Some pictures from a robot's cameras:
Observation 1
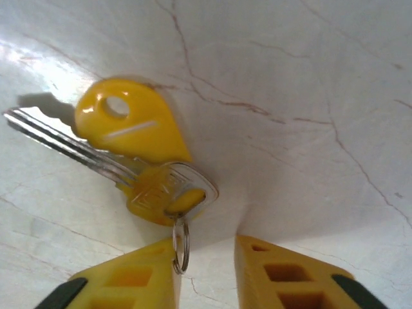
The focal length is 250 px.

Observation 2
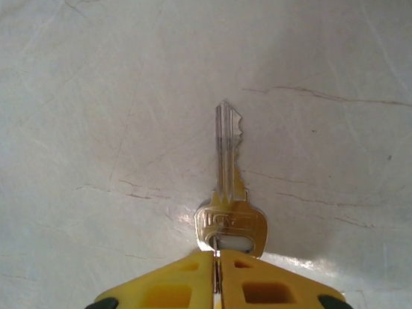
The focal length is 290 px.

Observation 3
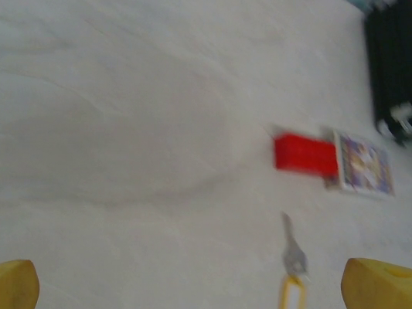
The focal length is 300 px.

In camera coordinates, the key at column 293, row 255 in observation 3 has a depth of 0.27 m.
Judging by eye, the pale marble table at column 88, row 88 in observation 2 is 0.10 m from the camera.
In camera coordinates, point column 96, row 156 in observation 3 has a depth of 0.21 m.
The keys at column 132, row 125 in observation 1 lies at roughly 0.06 m from the camera.
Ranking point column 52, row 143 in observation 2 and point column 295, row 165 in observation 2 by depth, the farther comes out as point column 52, row 143 in observation 2.
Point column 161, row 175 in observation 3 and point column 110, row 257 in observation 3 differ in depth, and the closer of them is point column 110, row 257 in observation 3.
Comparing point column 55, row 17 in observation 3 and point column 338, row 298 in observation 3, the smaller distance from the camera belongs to point column 55, row 17 in observation 3.
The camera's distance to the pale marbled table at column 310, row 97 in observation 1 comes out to 0.06 m.
